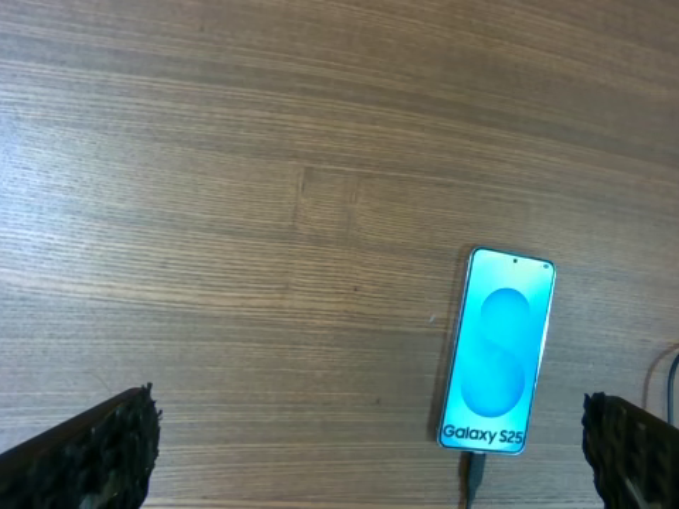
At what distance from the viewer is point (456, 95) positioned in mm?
325

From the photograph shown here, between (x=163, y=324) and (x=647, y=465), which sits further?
(x=163, y=324)

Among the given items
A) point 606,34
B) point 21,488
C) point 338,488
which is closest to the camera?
point 21,488

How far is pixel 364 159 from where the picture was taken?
314 millimetres

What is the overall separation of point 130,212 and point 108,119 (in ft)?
0.188

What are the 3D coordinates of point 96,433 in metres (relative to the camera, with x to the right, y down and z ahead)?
(-0.040, 0.030, 0.080)

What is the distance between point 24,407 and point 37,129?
16.2 centimetres

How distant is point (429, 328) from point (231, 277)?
14.0 cm

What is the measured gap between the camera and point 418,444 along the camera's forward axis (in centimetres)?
32.3

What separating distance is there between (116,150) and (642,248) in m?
0.393

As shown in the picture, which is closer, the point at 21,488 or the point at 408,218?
the point at 21,488

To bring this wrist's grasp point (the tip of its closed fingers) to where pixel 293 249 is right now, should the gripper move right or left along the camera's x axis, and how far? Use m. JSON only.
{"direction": "left", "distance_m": 0.037}

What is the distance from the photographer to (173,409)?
0.295 meters

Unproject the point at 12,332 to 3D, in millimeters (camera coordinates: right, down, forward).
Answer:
(-188, 45, 280)

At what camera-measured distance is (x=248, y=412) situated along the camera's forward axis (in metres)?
0.303

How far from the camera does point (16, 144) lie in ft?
0.915

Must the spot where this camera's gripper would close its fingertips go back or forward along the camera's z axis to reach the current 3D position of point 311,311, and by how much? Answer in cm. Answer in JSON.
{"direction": "forward", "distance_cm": 21.4}

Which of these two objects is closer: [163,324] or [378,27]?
[163,324]

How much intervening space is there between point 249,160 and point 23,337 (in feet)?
0.549

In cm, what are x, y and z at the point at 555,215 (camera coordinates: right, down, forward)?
(16.6, -3.0, 34.0)

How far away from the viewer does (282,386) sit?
0.306 metres

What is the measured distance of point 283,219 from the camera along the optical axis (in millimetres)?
305

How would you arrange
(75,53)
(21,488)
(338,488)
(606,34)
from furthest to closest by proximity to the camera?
(606,34), (338,488), (75,53), (21,488)

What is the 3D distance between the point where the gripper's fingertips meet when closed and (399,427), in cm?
24.5

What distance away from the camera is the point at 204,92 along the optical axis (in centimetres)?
29.6

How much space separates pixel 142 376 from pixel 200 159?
0.139 m

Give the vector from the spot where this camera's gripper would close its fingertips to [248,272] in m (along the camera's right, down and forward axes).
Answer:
(-0.065, -0.023, 0.207)
